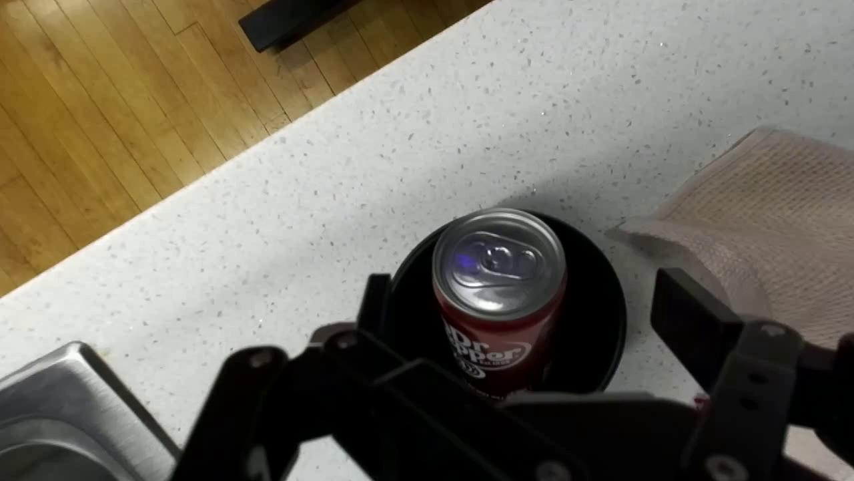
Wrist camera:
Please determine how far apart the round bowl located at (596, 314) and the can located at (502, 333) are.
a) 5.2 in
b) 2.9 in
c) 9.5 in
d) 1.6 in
b)

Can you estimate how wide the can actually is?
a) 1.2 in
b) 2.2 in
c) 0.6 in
b)

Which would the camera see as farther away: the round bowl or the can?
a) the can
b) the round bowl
b)

